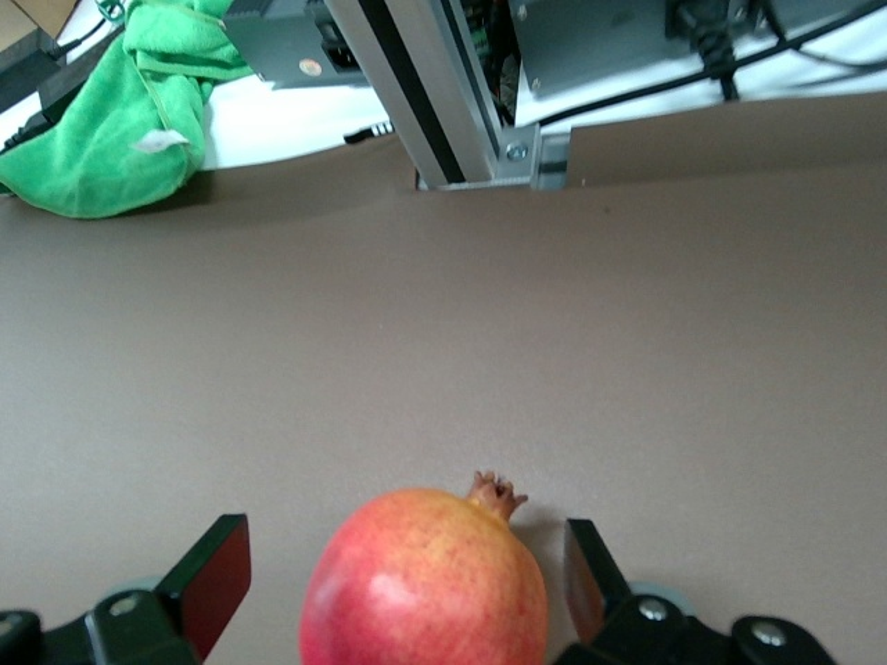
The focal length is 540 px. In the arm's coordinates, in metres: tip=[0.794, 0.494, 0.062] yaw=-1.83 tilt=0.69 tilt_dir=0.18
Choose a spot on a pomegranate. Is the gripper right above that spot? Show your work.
Pomegranate: pixel (423, 581)
Spot straight below the gripper: (411, 529)
Gap right in the picture ~ 0.009 m
Gap up in the picture ~ -0.016 m
Picture right, in the arm's axes = (cos(yaw), sin(yaw)) = (cos(-1.83), sin(-1.83)) = (-0.256, -0.967)
Picture up, in the arm's axes = (-sin(yaw), cos(yaw)) = (0.967, -0.256)
Move = gap right * picture right + gap up * picture up = 0.009 * (-0.256, -0.967) + (-0.016) * (0.967, -0.256) = (-0.018, -0.005) m
Target = tip + move = (0.794, 0.494) + (-0.018, -0.005) = (0.776, 0.489) m
Length of the move = sqrt((-0.018)**2 + (-0.005)**2) = 0.019 m
Lined up (within 0.02 m)? 0.019 < 0.02, so yes
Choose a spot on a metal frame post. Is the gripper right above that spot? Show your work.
Metal frame post: pixel (444, 97)
Spot straight below the gripper: (411, 529)
Gap right in the picture ~ 0.016 m
Gap up in the picture ~ 0.184 m
Picture right, in the arm's axes = (cos(yaw), sin(yaw)) = (cos(-1.83), sin(-1.83)) = (-0.256, -0.967)
Picture up, in the arm's axes = (-sin(yaw), cos(yaw)) = (0.967, -0.256)
Move = gap right * picture right + gap up * picture up = 0.016 * (-0.256, -0.967) + 0.184 * (0.967, -0.256) = (0.174, -0.063) m
Target = tip + move = (0.794, 0.494) + (0.174, -0.063) = (0.968, 0.431) m
Length of the move = sqrt(0.174**2 + (-0.063)**2) = 0.185 m
Lined up (within 0.02 m)? 0.185 >= 0.02, so no
